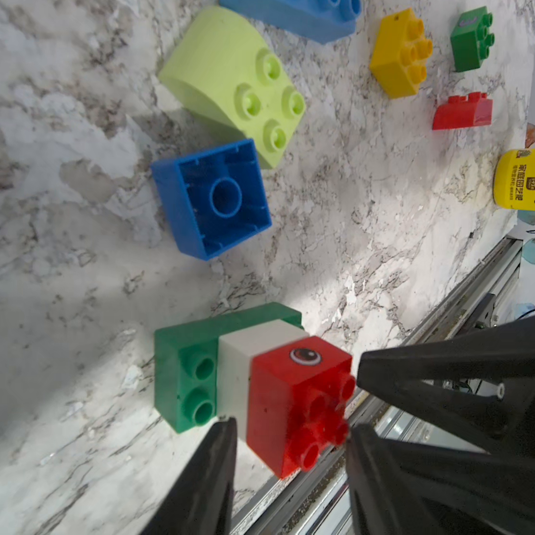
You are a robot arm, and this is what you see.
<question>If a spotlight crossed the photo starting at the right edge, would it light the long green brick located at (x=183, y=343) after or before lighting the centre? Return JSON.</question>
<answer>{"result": "after"}</answer>
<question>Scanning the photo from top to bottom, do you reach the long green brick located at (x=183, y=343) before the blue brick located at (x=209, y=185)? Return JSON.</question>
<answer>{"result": "no"}</answer>
